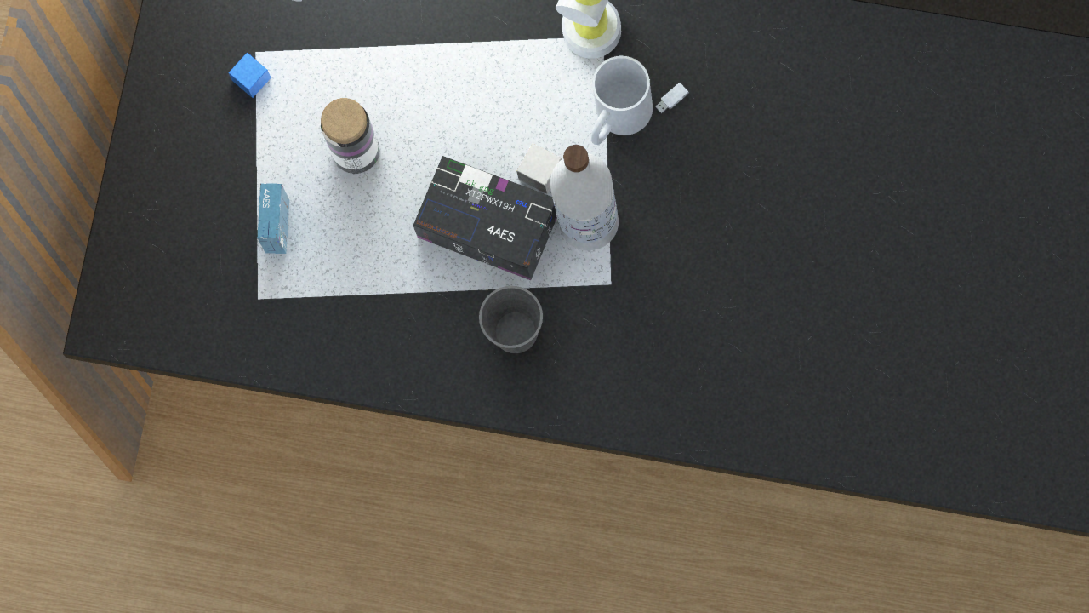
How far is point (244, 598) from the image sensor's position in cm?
559.4

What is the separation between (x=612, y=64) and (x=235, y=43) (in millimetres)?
506

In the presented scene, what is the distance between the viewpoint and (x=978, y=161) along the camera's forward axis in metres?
4.805

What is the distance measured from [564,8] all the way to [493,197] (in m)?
0.258

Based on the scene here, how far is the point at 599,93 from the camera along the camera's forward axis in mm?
4827

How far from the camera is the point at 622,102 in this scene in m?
4.849

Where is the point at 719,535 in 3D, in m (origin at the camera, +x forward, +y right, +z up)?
(5.571, 0.257, -0.338)

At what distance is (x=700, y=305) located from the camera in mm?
4784

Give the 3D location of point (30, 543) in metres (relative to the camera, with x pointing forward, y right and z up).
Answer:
(5.635, -0.766, -0.353)

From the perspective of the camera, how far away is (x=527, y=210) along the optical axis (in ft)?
15.626

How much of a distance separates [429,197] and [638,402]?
37.0 centimetres

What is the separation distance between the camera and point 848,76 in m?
4.843

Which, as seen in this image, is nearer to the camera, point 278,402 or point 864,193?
point 864,193

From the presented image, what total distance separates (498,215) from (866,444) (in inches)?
21.38

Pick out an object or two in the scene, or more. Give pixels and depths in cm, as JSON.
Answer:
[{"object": "block", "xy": [249, 75], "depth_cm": 485.6}, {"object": "mug", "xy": [621, 98], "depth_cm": 485.1}]

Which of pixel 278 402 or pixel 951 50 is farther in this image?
pixel 278 402

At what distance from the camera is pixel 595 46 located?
483.7 cm
